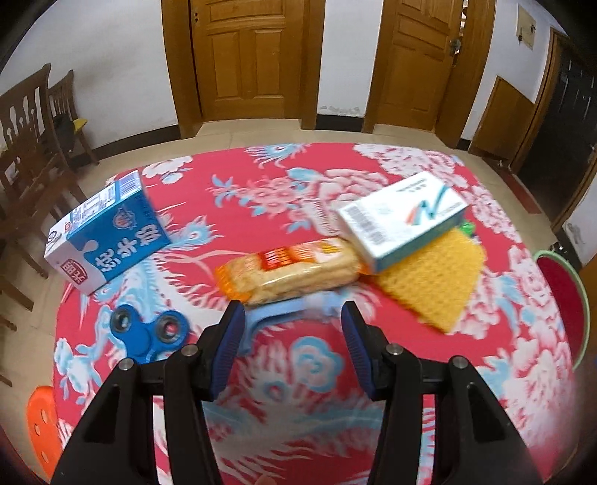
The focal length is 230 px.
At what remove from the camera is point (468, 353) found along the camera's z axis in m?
0.128

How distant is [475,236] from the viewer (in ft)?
0.619

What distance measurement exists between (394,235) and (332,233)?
0.236ft

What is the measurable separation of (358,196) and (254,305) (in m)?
0.155

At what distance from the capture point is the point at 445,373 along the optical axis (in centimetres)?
6.3

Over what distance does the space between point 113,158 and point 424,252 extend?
6.977ft

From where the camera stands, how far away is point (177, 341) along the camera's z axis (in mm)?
128

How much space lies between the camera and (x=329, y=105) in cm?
135.4

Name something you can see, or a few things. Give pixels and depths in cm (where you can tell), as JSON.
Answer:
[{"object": "white box", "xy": [403, 216], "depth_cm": 13.6}, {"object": "basin", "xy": [582, 298]}, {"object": "yellow mat", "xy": [433, 272], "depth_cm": 14.3}]

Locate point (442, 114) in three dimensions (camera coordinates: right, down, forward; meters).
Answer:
(1.377, -1.242, 1.560)

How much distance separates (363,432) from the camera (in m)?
0.103

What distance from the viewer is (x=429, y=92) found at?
142.7cm

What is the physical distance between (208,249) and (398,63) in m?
1.970

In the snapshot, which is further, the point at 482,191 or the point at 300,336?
the point at 482,191

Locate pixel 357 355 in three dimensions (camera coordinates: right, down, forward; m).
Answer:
(0.027, 0.047, 0.088)

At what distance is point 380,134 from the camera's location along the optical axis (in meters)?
1.540

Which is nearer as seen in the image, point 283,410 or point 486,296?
point 283,410

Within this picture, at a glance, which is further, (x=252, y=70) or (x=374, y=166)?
(x=252, y=70)
